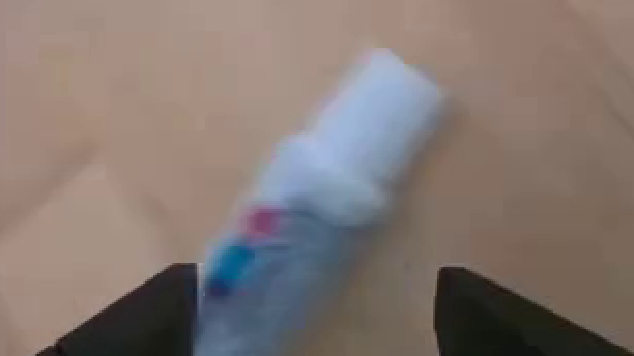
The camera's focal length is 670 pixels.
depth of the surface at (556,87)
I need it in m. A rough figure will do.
0.12 metres.
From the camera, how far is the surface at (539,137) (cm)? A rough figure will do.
12 centimetres.
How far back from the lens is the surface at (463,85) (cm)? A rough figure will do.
12 centimetres.
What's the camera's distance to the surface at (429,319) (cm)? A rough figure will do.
12 centimetres.
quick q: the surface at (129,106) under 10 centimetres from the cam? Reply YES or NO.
NO.
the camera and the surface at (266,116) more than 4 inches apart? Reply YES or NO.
YES.
